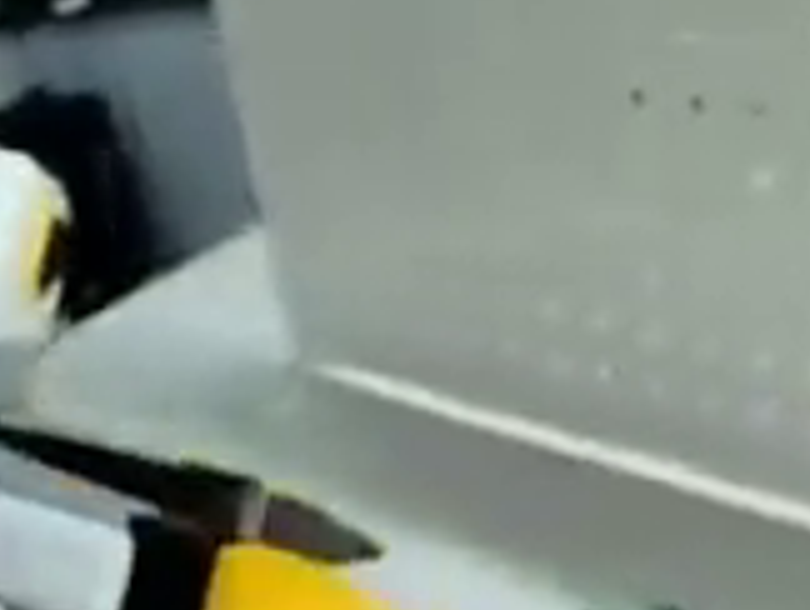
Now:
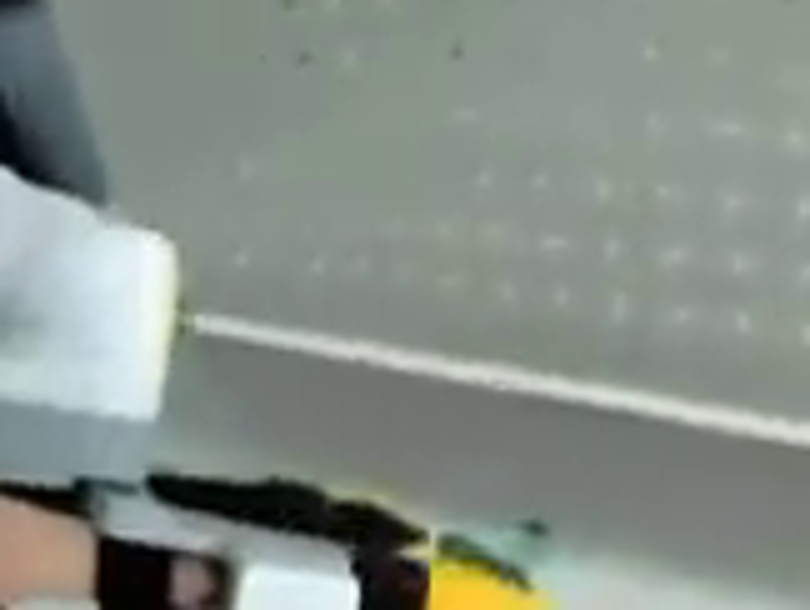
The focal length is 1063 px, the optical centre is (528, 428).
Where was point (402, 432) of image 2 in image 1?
[522, 499]
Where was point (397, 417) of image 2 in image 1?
[517, 484]
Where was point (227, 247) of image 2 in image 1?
[357, 299]
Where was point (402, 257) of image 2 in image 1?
[540, 333]
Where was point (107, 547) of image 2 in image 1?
moved
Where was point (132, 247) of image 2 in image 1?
moved
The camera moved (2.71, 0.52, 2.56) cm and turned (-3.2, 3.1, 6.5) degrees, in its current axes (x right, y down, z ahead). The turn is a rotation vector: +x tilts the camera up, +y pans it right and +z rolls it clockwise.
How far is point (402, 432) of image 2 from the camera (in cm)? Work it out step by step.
In image 1: (522, 499)
Lens distortion: small
Corrected for the turn = (522, 499) rotated by (3.2, -3.1, -6.5) degrees = (469, 443)
Parallax in x = 469 − 402 = 67 px
Pixels from centre = 469 − 528 = -59 px
Depth = (focal length × move right − pixels from centre × move ahead) / parallax = (1063 × 2.71 − (-59) × 2.56) / 67 = (2880.73 − (-151.04)) / 67 = 3031.77 / 67 = 45.3 cm
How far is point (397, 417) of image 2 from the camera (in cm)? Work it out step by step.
In image 1: (517, 484)
Lens distortion: small
Corrected for the turn = (517, 484) rotated by (3.2, -3.1, -6.5) degrees = (463, 429)
Parallax in x = 463 − 397 = 66 px
Pixels from centre = 463 − 528 = -65 px
Depth = (focal length × move right − pixels from centre × move ahead) / parallax = (1063 × 2.71 − (-65) × 2.56) / 66 = (2880.73 − (-166.4)) / 66 = 3047.13 / 66 = 46.2 cm
